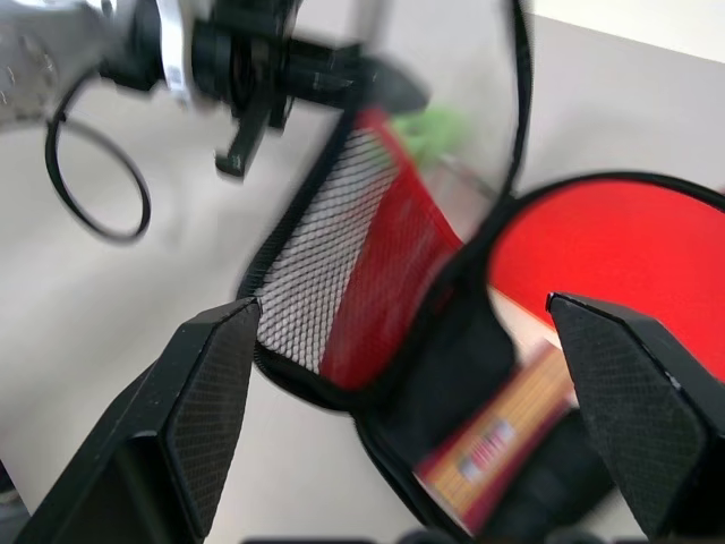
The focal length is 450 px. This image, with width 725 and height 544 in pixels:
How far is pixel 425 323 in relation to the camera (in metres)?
0.269

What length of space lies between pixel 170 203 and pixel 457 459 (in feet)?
0.890

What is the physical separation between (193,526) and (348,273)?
155 millimetres

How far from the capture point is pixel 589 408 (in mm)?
89

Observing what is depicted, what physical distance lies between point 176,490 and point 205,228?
11.19 inches

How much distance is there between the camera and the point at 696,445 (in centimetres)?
6.0

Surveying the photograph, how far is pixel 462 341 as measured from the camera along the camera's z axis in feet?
0.859

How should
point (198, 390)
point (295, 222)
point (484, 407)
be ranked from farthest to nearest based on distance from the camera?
point (484, 407), point (295, 222), point (198, 390)

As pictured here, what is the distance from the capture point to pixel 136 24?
203 millimetres

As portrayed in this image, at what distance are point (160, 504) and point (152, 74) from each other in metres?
0.214

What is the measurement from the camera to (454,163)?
1.117 ft

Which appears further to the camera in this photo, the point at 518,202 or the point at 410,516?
the point at 518,202

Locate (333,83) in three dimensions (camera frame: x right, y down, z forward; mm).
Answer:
(-12, -91, 213)

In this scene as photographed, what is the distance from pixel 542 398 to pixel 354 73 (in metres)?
0.195

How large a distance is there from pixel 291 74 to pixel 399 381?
17.4 centimetres

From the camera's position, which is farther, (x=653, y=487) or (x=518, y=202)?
(x=518, y=202)

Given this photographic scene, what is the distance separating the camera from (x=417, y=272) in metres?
0.263

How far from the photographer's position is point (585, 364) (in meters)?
0.091

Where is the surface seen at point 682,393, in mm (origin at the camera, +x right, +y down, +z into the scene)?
(47, 18, 64)

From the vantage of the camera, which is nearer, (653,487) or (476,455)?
(653,487)

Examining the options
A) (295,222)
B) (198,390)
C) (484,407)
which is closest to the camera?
(198,390)

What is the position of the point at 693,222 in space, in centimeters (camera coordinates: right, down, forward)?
(21.8, -3.2, 28.4)

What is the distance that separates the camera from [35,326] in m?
0.297
